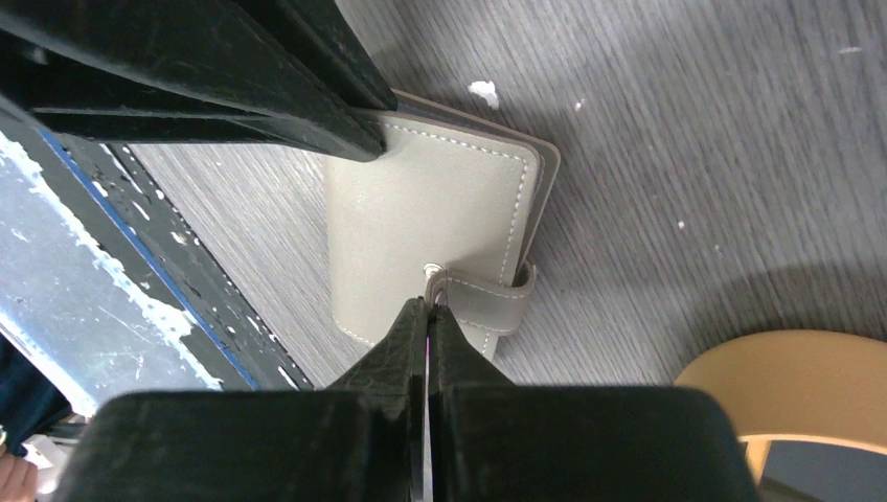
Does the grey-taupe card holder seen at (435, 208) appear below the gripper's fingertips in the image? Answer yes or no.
No.
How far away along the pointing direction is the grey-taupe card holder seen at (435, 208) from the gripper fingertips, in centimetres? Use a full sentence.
Along the gripper's pointing direction, the grey-taupe card holder seen at (435, 208) lies ahead of the fingertips by 1.9 cm.
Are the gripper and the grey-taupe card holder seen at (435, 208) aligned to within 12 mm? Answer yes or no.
No.
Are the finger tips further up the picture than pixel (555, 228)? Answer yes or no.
No.
